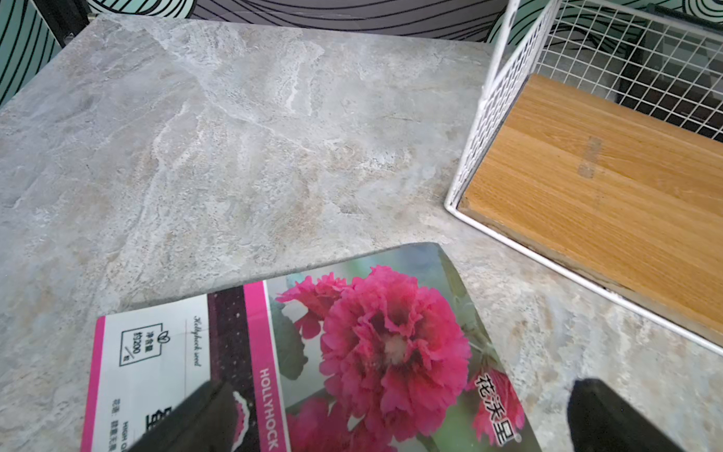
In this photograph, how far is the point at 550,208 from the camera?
0.729ft

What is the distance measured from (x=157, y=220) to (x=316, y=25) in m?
0.279

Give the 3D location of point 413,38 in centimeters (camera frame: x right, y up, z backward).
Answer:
(5.8, 19.4, -36.7)

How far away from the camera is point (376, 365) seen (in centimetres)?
17.3

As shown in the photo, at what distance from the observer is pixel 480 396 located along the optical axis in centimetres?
16.4

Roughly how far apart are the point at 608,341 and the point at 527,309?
4.4cm

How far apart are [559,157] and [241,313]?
237 millimetres

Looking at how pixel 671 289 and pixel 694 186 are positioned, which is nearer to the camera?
pixel 671 289

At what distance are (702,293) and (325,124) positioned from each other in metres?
0.274

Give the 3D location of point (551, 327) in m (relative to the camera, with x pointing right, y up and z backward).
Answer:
(0.105, -0.052, -0.186)

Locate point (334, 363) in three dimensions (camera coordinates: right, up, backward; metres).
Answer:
(-0.011, -0.060, -0.174)

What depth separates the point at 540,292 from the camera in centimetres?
19.8

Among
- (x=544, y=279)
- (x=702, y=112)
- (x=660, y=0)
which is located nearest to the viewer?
(x=544, y=279)

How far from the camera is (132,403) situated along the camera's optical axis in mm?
164

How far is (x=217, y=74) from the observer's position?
0.314 metres

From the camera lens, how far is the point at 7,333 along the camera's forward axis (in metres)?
0.190

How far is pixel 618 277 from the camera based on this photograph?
195mm

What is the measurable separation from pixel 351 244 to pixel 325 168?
63mm

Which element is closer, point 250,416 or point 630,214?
point 250,416

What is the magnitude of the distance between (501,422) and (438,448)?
31mm

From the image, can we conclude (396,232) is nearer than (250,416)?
No

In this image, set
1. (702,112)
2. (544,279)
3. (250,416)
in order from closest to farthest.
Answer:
1. (250,416)
2. (544,279)
3. (702,112)

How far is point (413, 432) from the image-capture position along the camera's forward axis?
0.515 feet
